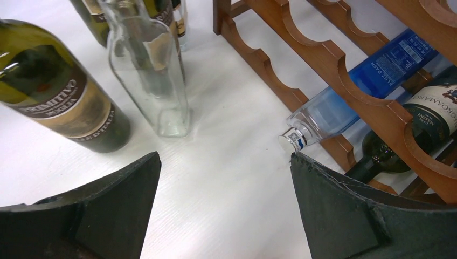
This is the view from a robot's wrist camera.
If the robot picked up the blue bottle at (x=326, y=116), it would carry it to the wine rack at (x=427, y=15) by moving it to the right in the frame.
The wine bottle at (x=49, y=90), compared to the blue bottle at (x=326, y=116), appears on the left side in the image.
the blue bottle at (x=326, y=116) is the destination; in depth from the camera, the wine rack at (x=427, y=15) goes farther
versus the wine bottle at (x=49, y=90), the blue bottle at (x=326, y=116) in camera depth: farther
